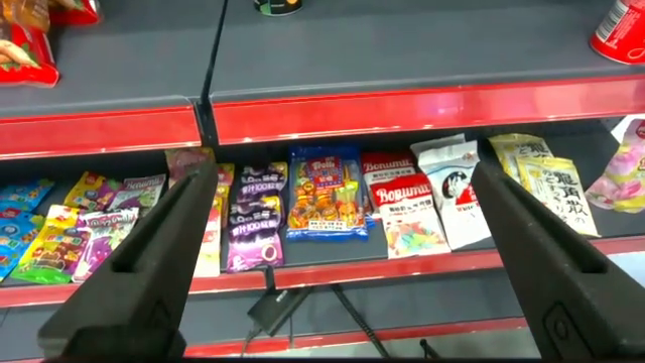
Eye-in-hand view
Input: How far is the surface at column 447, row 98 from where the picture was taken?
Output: The surface at column 447, row 98 is at a depth of 12.2 in.
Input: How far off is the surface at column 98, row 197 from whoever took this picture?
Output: The surface at column 98, row 197 is at a depth of 29.3 in.
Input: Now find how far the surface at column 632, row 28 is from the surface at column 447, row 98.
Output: The real-world distance between the surface at column 447, row 98 and the surface at column 632, row 28 is approximately 7.3 in.
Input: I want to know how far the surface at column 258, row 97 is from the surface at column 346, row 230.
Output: The estimated distance from the surface at column 346, row 230 to the surface at column 258, row 97 is 15.3 in.
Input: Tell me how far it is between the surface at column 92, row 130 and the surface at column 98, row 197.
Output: A straight line from the surface at column 92, row 130 to the surface at column 98, row 197 would be 20.5 in long.
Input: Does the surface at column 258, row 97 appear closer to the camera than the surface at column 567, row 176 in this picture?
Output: Yep
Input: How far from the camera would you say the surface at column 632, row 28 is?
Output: The range from the camera to the surface at column 632, row 28 is 12.1 in.
